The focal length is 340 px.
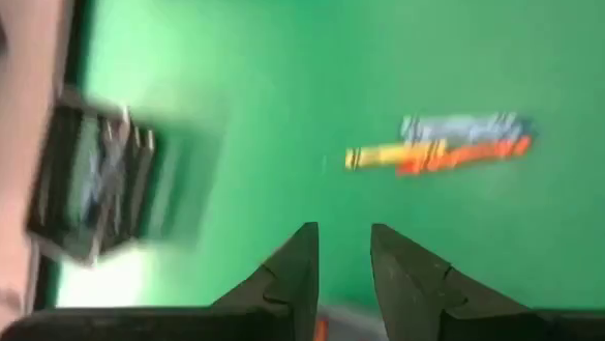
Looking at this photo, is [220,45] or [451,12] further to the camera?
[220,45]

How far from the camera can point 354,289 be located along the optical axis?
0.897 feet

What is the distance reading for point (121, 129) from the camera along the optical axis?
13.53 inches

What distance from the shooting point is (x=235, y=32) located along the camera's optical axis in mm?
336

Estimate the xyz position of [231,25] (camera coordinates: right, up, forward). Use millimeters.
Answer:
(-71, 144, 339)

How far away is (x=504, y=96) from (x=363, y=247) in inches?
6.16

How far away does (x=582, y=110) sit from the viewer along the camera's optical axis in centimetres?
22.2

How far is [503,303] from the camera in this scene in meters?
0.06

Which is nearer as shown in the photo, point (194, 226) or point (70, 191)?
point (194, 226)

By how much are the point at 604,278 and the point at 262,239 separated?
0.844ft

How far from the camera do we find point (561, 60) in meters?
0.23

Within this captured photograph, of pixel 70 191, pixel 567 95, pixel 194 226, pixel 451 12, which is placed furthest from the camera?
pixel 70 191

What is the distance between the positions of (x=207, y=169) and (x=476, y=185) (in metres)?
0.24

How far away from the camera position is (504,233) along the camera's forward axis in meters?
0.23

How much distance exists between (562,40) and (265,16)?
0.24 metres

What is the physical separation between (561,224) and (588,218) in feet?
0.06

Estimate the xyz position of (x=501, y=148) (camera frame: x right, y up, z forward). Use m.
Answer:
(0.143, 0.016, 0.234)

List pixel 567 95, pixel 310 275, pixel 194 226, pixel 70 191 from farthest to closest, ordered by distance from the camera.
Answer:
pixel 70 191
pixel 194 226
pixel 567 95
pixel 310 275

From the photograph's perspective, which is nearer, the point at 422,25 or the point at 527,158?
the point at 527,158

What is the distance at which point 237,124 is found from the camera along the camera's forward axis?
32.8 cm

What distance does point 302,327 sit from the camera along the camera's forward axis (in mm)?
67

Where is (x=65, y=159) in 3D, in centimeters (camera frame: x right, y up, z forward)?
(-25.6, 1.2, 37.0)

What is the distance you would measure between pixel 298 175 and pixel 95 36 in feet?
1.04
